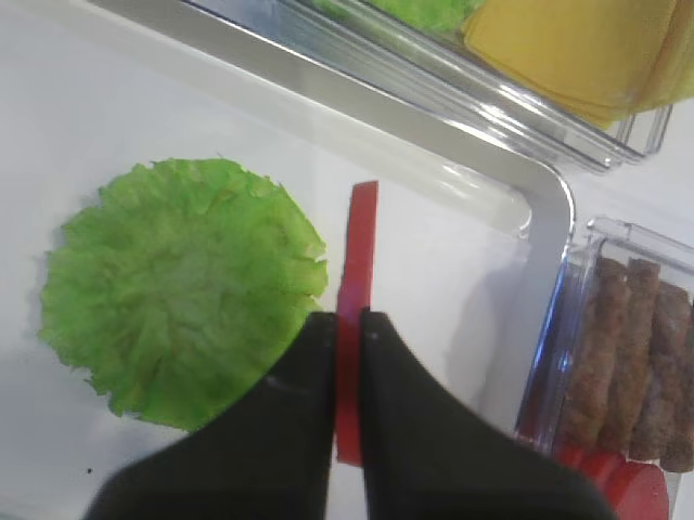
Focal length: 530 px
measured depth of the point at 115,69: 25.2 cm
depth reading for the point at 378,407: 7.7 cm
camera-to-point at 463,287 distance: 28.6 cm
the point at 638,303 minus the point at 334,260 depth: -3.6 cm
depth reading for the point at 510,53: 26.3 cm
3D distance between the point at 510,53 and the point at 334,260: 13.5 cm
